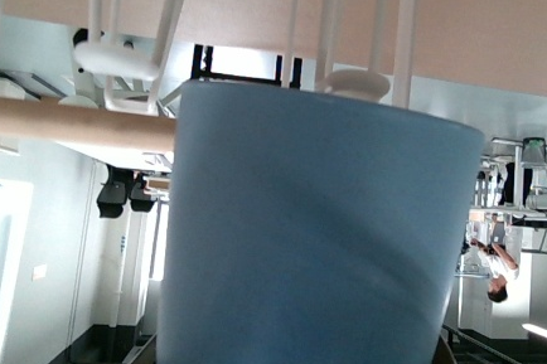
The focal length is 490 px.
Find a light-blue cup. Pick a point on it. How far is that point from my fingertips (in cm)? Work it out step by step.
Where the fingertips would meet: at (301, 338), depth ~ 16.4 cm
Light-blue cup: at (309, 275), depth ~ 9.3 cm
Ahead = object depth - fingertip depth = 9.3 - 16.4 = -7.1 cm
Right of the fingertips ~ 0.6 cm
Down from the fingertips ~ -3.9 cm
Total distance = sqrt(ahead**2 + right**2 + down**2) = sqrt((-7.1)**2 + 0.6**2 + (-3.9)**2) = 8.1 cm
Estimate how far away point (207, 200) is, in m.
0.10
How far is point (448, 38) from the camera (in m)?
0.49
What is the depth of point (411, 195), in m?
0.10
